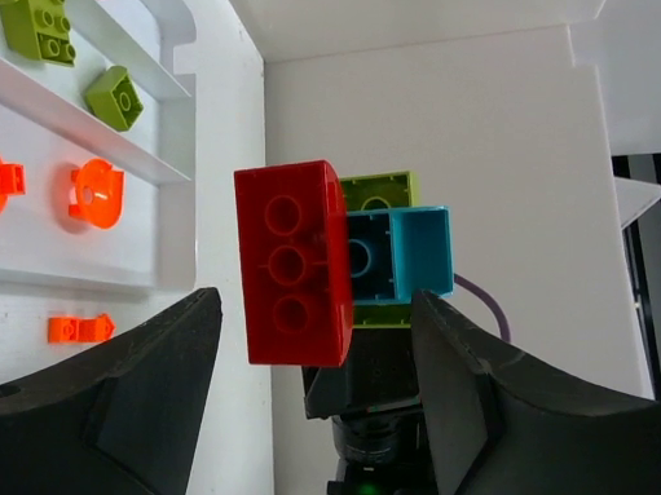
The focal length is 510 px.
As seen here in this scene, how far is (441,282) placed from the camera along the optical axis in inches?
7.00

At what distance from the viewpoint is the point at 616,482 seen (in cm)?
4.7

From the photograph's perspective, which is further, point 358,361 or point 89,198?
point 89,198

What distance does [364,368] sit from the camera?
276 mm

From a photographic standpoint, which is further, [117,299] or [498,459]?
[117,299]

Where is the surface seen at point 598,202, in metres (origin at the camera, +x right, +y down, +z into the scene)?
(0.413, -0.070, 0.767)

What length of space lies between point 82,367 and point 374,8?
0.77m

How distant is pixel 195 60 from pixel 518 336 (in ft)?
1.91

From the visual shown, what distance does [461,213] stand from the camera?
79.3 cm

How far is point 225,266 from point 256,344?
46.1 centimetres

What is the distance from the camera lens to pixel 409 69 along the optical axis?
2.770 ft

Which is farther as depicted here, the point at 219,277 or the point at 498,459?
the point at 219,277

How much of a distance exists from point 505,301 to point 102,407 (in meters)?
0.75

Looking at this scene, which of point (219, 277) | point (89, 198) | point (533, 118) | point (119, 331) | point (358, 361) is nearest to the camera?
point (358, 361)

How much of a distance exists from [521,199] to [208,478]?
588 millimetres

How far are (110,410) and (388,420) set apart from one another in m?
0.27

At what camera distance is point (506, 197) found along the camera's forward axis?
786 millimetres

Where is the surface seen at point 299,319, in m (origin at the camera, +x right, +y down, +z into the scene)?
(-0.010, 0.023, 0.160)

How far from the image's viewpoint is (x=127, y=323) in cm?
39.9

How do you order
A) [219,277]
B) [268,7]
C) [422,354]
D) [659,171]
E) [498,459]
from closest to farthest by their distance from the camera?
[498,459]
[422,354]
[219,277]
[268,7]
[659,171]

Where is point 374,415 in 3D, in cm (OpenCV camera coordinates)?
(2.8, 10.5, 31.6)

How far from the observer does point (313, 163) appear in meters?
0.15

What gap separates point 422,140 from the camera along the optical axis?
0.82m
